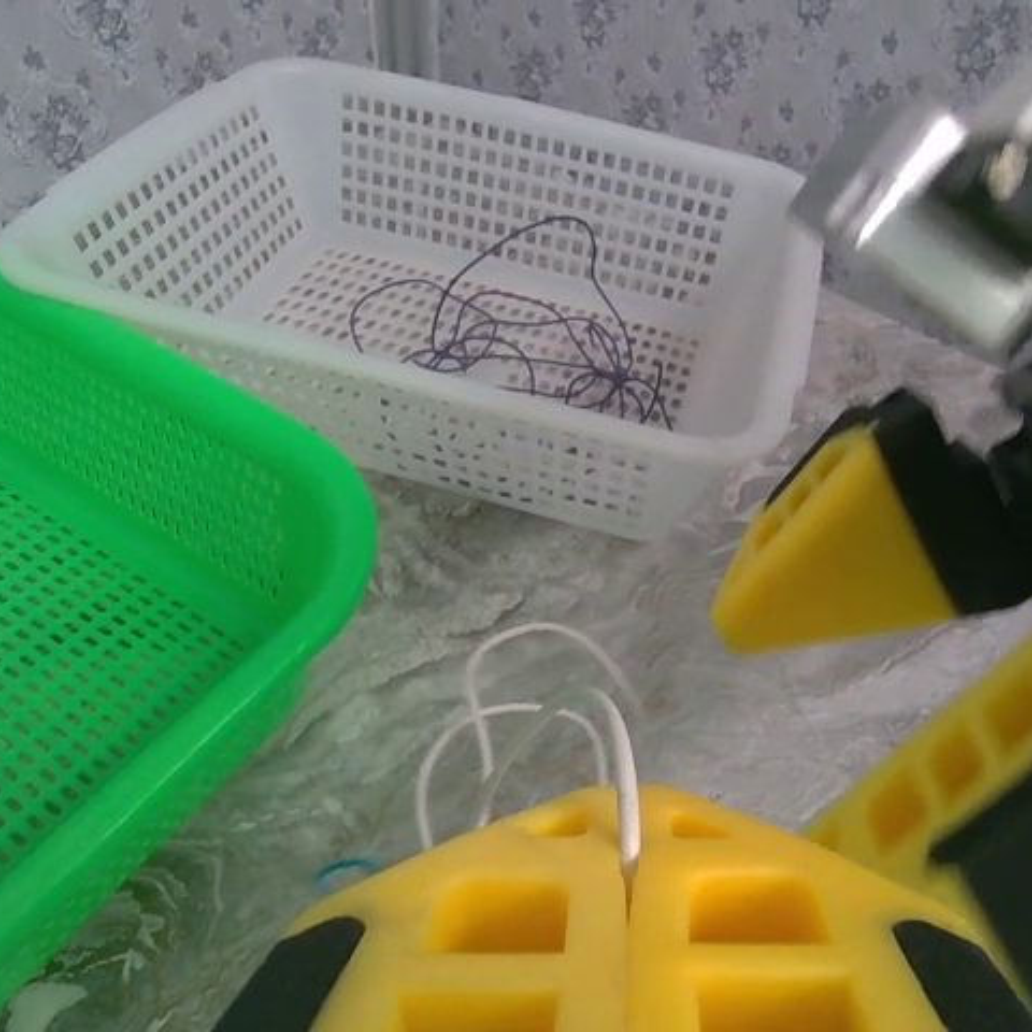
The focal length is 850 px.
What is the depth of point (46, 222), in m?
0.369
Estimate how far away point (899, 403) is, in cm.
20.7
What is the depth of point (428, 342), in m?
0.501
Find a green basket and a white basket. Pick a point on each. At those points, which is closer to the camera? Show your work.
Green basket: pixel (142, 547), depth ≈ 37.7 cm
White basket: pixel (299, 183), depth ≈ 53.2 cm
Comparison: 37.7 < 53.2
Closer to the camera: green basket
